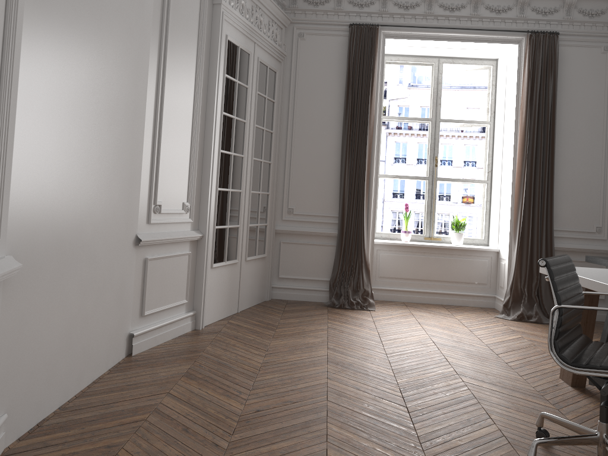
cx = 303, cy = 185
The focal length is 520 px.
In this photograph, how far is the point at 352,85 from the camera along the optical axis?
588 centimetres

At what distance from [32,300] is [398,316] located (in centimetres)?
379

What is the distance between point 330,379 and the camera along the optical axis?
3.31 m

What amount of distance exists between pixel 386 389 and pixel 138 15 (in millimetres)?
2818

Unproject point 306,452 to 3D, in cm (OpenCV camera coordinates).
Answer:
(1, 118, 232)

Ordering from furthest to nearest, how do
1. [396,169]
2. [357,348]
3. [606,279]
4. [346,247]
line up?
[396,169] → [346,247] → [357,348] → [606,279]

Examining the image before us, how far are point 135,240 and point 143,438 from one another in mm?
1489

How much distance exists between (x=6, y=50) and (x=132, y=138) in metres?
1.46

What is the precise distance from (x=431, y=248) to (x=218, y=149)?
2.98 metres

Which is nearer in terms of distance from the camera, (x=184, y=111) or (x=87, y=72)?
(x=87, y=72)

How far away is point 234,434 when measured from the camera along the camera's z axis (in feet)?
8.05

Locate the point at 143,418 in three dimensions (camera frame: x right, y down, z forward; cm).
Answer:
(-78, 114, 257)

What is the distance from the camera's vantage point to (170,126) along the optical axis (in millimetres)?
3910

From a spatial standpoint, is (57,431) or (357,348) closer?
(57,431)

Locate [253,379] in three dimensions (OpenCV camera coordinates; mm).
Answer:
(-309, 1192, 3228)

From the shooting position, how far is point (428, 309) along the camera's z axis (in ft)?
19.1

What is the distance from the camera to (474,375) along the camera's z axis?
3558 millimetres

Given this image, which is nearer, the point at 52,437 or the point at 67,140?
the point at 52,437

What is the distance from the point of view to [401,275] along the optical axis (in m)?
6.19

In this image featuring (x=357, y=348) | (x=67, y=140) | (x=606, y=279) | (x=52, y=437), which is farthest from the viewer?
(x=357, y=348)

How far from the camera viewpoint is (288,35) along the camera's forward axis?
600 cm

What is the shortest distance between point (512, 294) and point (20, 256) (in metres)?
4.93

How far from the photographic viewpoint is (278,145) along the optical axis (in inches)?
229
